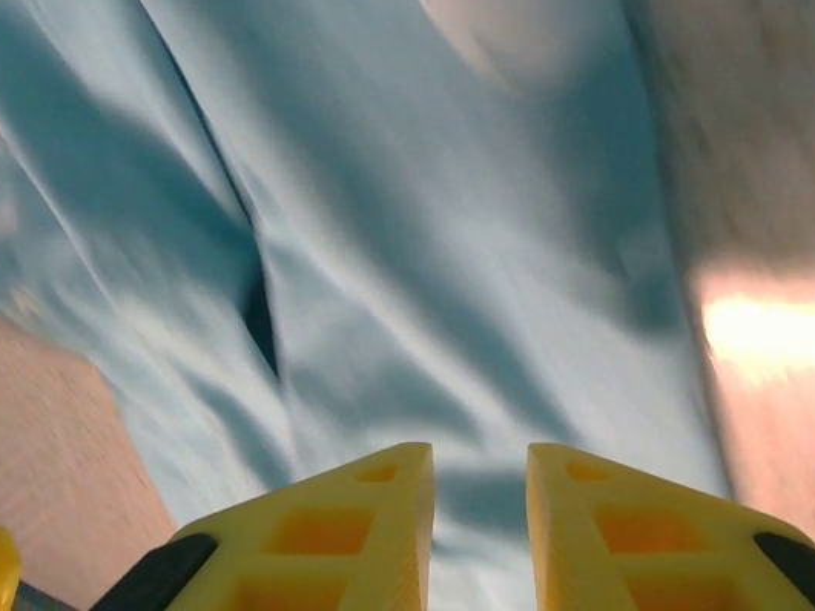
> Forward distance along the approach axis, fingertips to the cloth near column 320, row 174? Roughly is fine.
2 in
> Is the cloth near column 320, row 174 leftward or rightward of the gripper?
left
